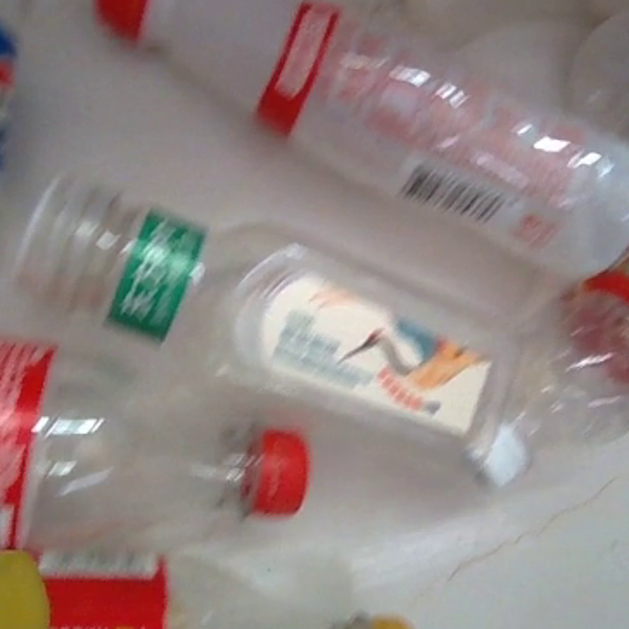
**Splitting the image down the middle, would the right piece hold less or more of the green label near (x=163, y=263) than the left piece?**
less

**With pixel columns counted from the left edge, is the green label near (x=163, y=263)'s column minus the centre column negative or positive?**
negative

